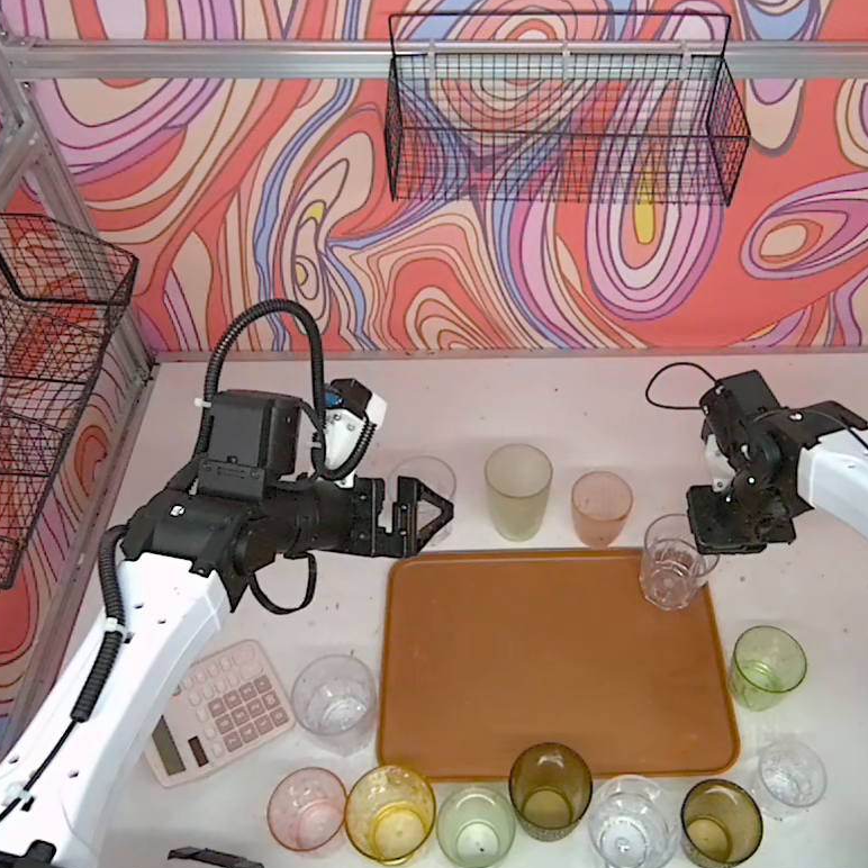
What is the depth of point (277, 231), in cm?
111.1
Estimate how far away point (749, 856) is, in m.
0.74
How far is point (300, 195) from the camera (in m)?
1.07
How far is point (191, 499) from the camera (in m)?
0.56
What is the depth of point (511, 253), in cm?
114.7
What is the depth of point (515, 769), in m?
0.76
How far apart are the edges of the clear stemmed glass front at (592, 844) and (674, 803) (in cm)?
10.3
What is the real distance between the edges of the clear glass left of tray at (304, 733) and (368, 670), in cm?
9.7
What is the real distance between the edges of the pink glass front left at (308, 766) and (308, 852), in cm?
9.4
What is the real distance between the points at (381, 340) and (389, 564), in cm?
39.5
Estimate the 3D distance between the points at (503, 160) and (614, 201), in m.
0.16
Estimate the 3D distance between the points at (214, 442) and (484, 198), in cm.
60.6
